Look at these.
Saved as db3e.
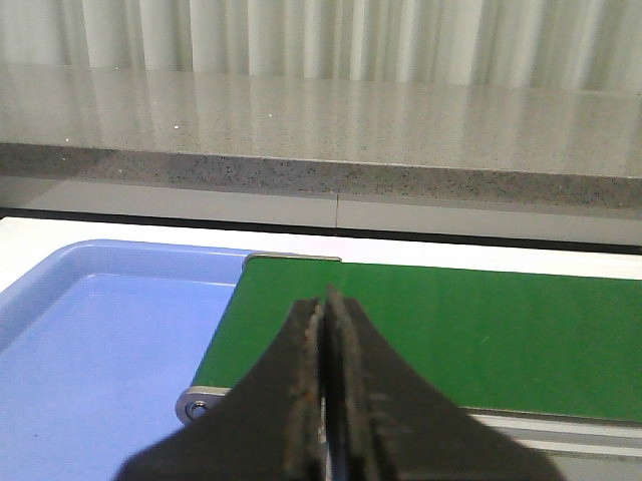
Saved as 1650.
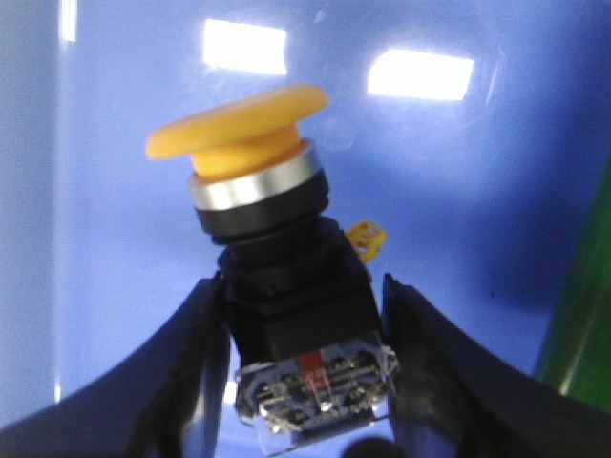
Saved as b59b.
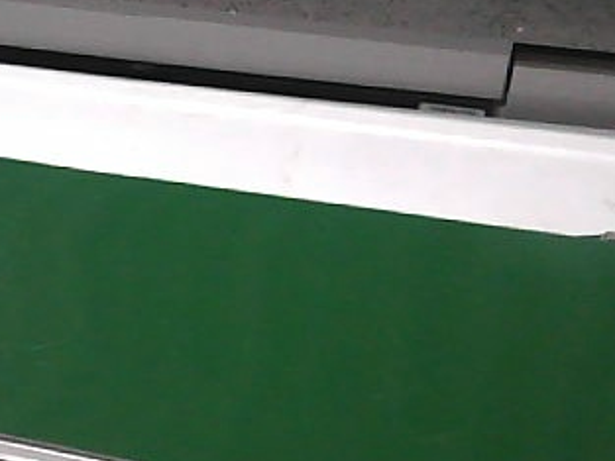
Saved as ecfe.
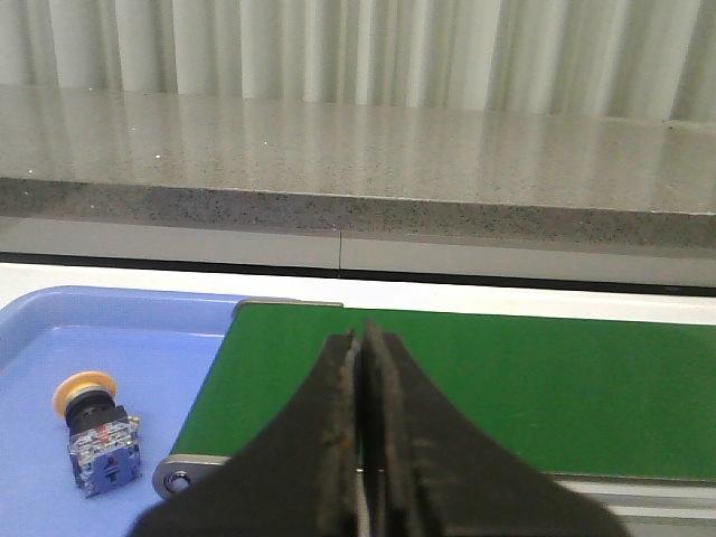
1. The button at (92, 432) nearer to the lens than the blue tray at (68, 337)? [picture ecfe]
yes
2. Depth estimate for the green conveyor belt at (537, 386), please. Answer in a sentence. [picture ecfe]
The distance from the camera to the green conveyor belt at (537, 386) is 12.8 inches.
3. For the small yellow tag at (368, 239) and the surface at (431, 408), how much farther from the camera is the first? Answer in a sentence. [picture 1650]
The depth of the small yellow tag at (368, 239) exceeds that of the surface at (431, 408) by 1.8 inches.
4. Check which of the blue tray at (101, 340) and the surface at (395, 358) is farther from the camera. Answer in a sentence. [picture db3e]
Checking the blue tray at (101, 340) against the surface at (395, 358), the farther from the camera turns out to be the blue tray at (101, 340).
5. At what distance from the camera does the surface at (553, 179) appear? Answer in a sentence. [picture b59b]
The estimated depth of the surface at (553, 179) from the camera is 21.7 inches.
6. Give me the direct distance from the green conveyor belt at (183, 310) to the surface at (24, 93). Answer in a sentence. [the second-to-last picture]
The segment joining the green conveyor belt at (183, 310) and the surface at (24, 93) has a length of 11.9 inches.
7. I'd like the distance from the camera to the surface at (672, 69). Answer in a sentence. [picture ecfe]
Along the camera's viewing axis, the surface at (672, 69) is 40.5 inches out.
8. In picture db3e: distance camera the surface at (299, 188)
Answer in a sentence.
The surface at (299, 188) lies at roughly 22.7 inches from the camera.
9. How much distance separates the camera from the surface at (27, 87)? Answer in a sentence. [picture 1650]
The image puts the surface at (27, 87) at a depth of 6.5 inches.
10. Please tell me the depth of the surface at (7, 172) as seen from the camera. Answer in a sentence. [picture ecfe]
Relative to the camera, the surface at (7, 172) sits at a depth of 22.5 inches.
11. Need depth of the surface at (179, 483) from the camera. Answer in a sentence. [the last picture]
The z-distance from the camera to the surface at (179, 483) is 10.3 inches.
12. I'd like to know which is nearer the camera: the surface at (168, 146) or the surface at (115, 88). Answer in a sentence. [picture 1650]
Of the surface at (168, 146) and the surface at (115, 88), nearest the camera position is the surface at (168, 146).
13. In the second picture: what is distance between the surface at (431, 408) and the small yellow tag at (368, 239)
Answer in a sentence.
The straight-line distance between the surface at (431, 408) and the small yellow tag at (368, 239) is 2.1 inches.
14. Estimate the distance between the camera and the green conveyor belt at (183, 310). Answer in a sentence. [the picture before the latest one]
Relative to the camera, the green conveyor belt at (183, 310) sits at a depth of 14.5 inches.
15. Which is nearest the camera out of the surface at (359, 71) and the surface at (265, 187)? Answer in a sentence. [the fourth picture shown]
Weighing the surface at (359, 71) against the surface at (265, 187) for camera distance, the nearer is the surface at (265, 187).
